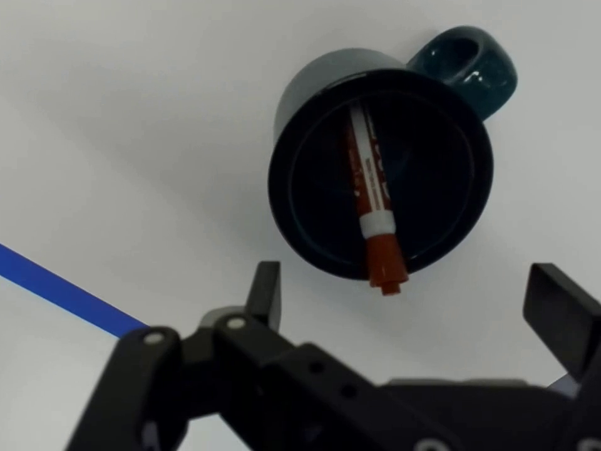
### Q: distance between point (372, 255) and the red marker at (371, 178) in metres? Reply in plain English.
About 0.038 metres.

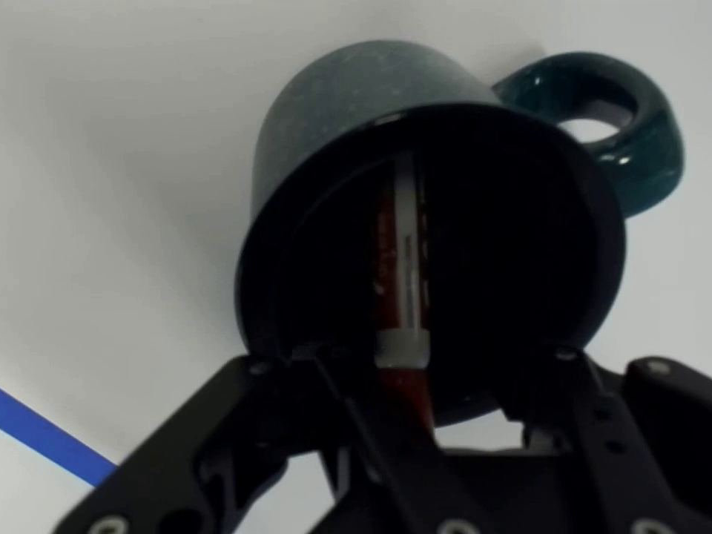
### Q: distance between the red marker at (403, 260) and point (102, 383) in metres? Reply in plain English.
About 0.182 metres.

